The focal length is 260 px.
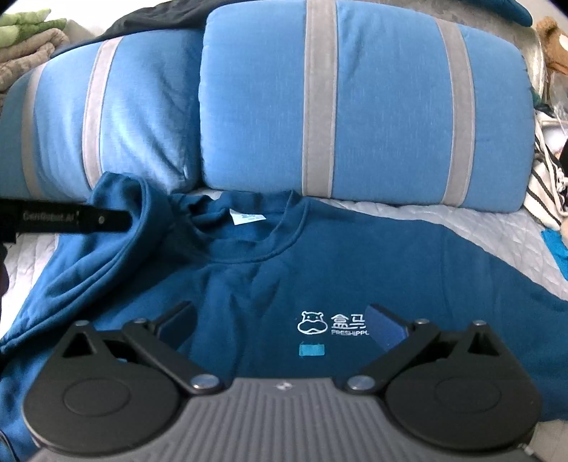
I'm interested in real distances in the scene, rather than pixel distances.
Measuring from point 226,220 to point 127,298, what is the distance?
0.152 metres

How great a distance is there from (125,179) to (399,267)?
1.028 feet

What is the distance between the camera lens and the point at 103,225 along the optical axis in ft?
0.479

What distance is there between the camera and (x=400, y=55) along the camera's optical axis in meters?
0.283

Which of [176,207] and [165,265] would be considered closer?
[165,265]

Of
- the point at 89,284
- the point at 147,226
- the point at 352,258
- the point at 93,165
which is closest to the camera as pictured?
the point at 89,284

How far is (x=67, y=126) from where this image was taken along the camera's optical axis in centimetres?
32.7

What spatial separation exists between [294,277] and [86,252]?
0.791ft

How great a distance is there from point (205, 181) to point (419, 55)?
0.378 meters

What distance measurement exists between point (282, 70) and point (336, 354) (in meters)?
0.337

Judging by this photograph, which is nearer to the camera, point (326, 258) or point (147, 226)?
point (147, 226)

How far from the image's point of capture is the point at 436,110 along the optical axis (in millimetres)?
299

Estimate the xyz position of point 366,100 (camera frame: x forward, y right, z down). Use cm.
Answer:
(31.0, 10.8, -17.3)

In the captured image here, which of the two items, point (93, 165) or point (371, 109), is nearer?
point (371, 109)

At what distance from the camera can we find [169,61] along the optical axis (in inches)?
12.98

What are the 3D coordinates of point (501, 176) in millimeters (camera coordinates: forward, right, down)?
(316, 351, -91)

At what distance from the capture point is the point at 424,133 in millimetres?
314

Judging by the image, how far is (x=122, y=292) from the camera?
225mm

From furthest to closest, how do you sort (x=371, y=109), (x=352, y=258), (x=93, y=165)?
1. (x=93, y=165)
2. (x=371, y=109)
3. (x=352, y=258)

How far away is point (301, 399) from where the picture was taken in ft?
0.163

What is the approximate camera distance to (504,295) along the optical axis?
0.206 meters

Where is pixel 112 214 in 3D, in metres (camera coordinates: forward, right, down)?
(0.156, -0.118, -0.013)

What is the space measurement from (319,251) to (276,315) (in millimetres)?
94
